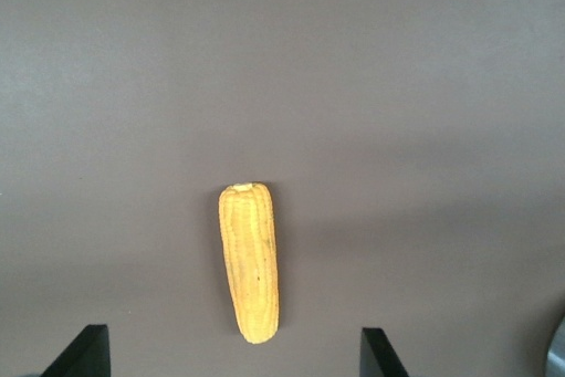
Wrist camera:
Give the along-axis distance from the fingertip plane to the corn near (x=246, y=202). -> 8.6in.
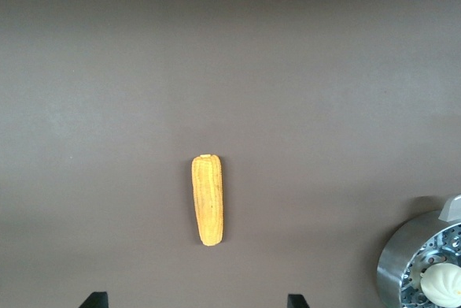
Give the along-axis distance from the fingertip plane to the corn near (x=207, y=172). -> 13.4in.
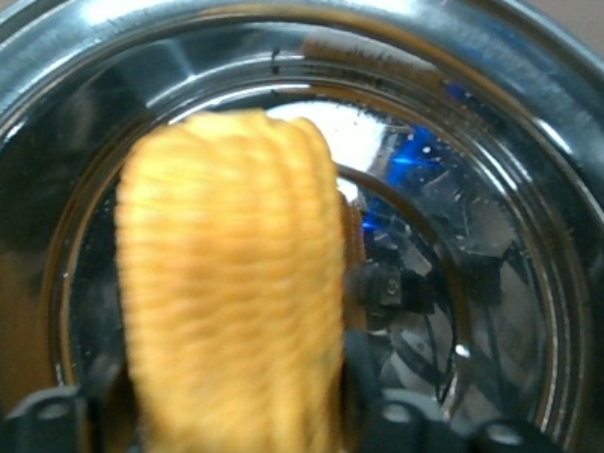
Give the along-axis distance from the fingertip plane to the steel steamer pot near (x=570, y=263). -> 0.3in.
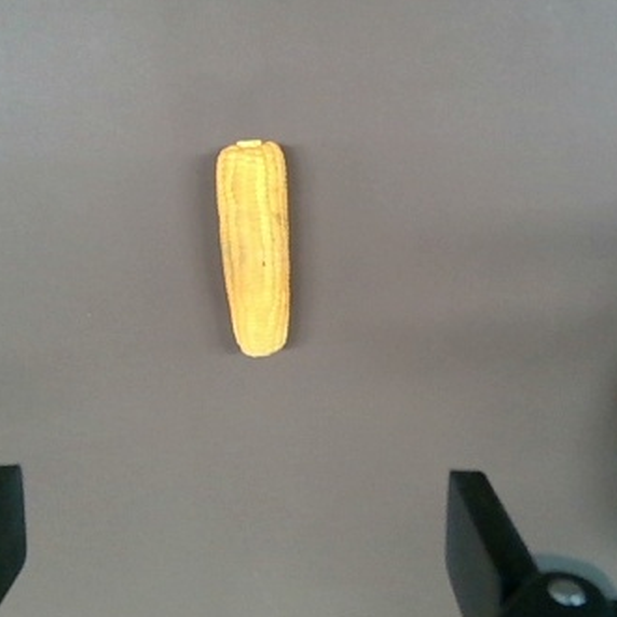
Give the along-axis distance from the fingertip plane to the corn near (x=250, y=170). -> 13.3in.
